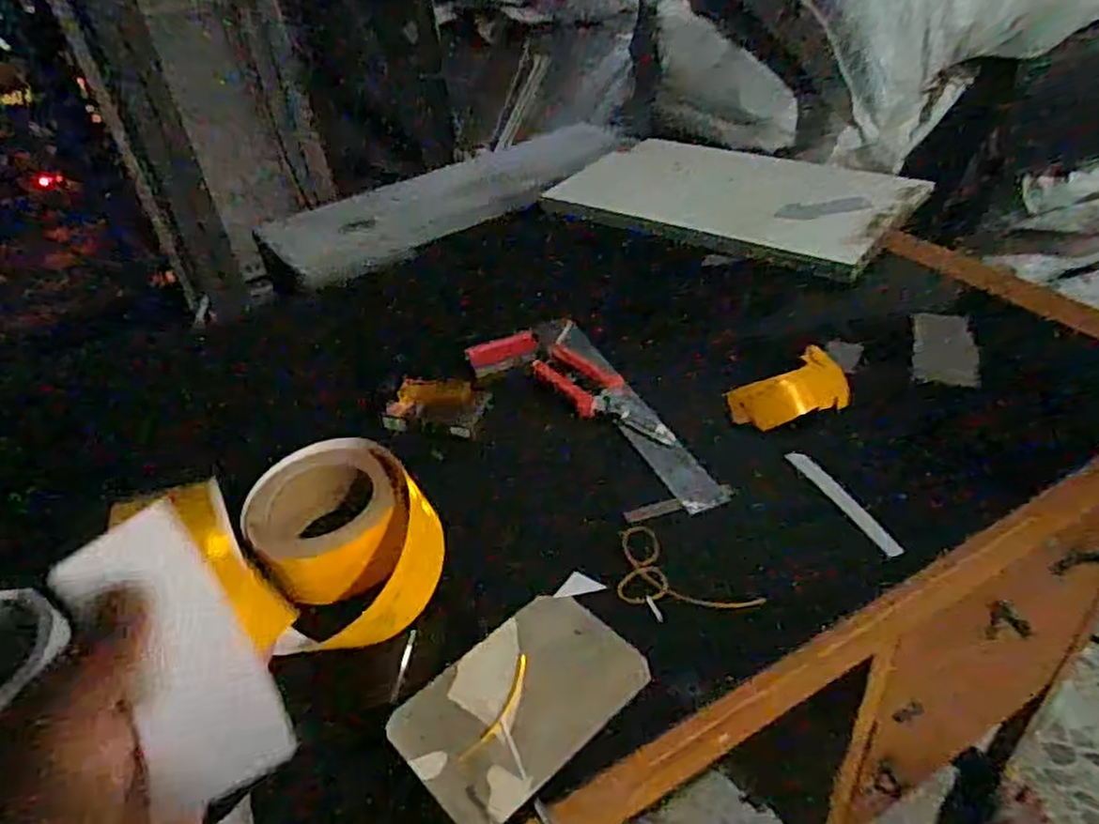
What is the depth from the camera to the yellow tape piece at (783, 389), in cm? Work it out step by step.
Opposite edges: (727, 406), (844, 372)
Physical size across the view ~ 10.9 cm
Size in the image = sqrt((844 - 727)**2 + (406 - 372)**2) = 122 px
Focal length ~ 740 px
Depth = focal length * physical size / size in the image = 740 * 10.9 / 122 = 66.1 cm
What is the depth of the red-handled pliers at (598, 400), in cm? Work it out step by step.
Opposite edges: (553, 346), (665, 446)
Physical size across the view ~ 14.0 cm
Size in the image = sqrt((665 - 553)**2 + (446 - 346)**2) = 150 px
Depth = focal length * physical size / size in the image = 740 * 14.0 / 150 = 69.1 cm
